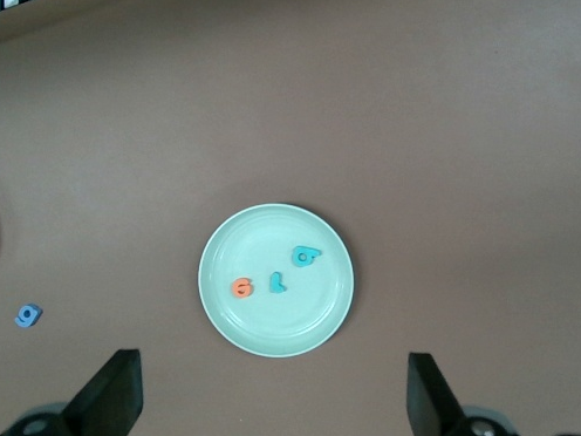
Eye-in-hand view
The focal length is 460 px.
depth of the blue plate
approximately 59.6 cm

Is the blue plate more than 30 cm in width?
no

